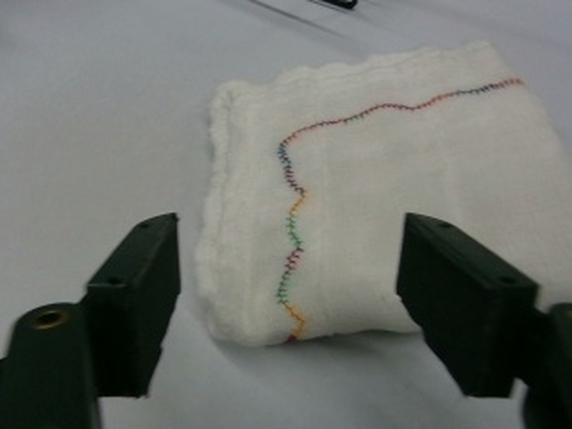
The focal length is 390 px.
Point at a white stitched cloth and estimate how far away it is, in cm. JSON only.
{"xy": [354, 145], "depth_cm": 16.3}
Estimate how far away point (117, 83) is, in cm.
23.8
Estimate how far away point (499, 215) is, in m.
0.14
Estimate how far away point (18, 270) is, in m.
0.17
